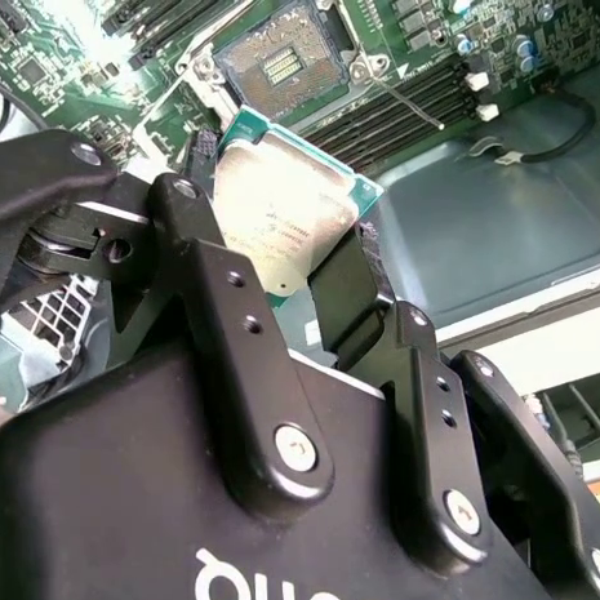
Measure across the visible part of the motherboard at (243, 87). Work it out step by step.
Actual size ≈ 30.1 cm
Opposite edges: (10, 87), (538, 87)
Size in pixels = 538 − 10 = 528 px
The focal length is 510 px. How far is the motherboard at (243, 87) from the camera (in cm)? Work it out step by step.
Depth = focal length × actual size / size in pixels = 510 × 30.1 / 528 = 29.1 cm
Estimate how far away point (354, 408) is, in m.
0.093
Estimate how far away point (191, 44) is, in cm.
27.4
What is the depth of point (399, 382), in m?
0.103
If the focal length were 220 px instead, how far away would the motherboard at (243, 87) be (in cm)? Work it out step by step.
Depth = focal length × actual size / size in pixels = 220 × 30.1 / 528 = 12.5 cm
